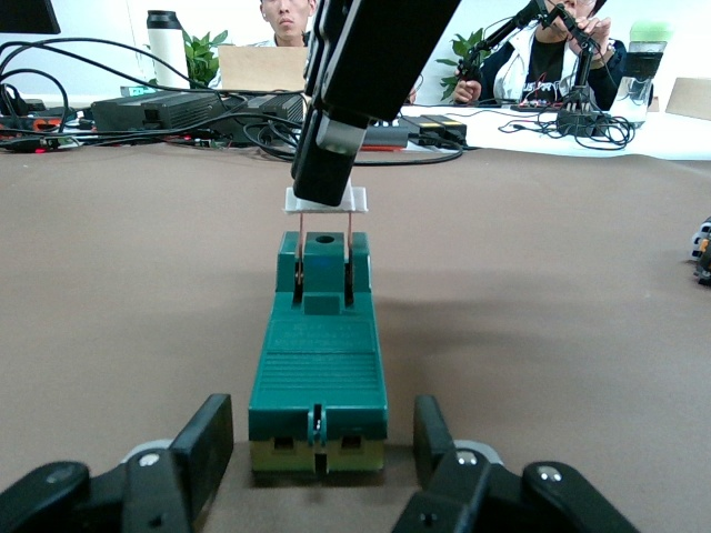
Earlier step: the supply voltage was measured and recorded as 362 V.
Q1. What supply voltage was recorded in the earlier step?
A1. The recorded supply voltage was 362 V.

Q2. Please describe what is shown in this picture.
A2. A green device with a yellowish base stands on a brown-covered table between black gripper fingers, with a black robotic arm above it and two people, cables and electronic equipment in the background.

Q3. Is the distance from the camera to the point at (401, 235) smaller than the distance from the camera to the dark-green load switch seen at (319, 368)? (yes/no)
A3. No.

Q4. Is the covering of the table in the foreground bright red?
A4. No, it is brown.

